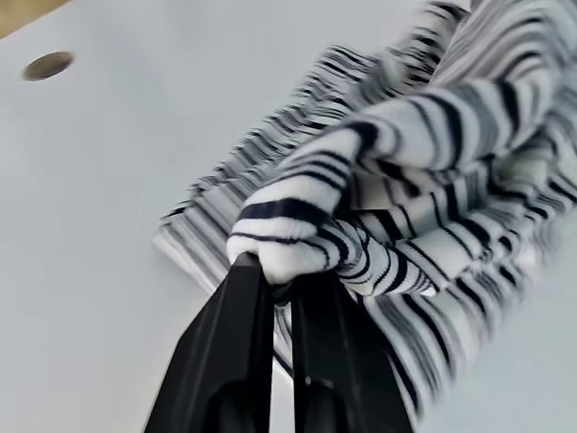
1. Depth to the point at (201, 186), please. Give it in centimetres. Number only.
18.8
2. Estimate the distance between the camera and the point at (328, 55). Give it in centimetres. Number only.
26.1
3. Compute the depth of the point at (499, 324) in camera coordinates. Give it in centimetres. Number only.
12.3
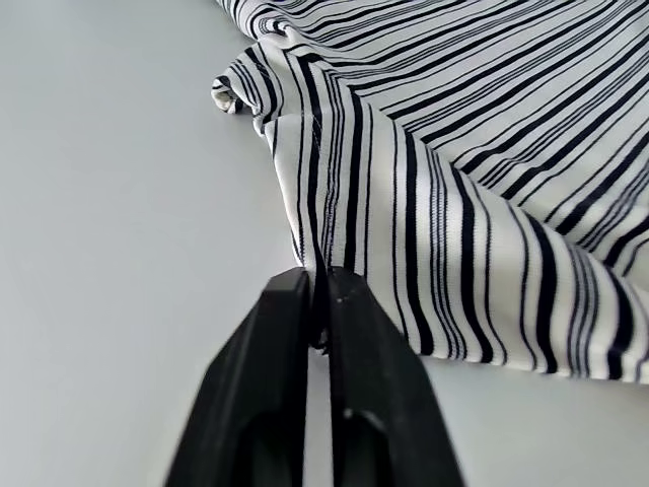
4. Depth to the point at (545, 168), please. Give it in centimetres. Number only.
14.1
5. Estimate the distance between the camera and the point at (406, 279). Give it in centimetres. Number only.
10.9
6. Compute the depth of the point at (376, 131) in camera coordinates. Give it in centimetres. Number only.
12.7
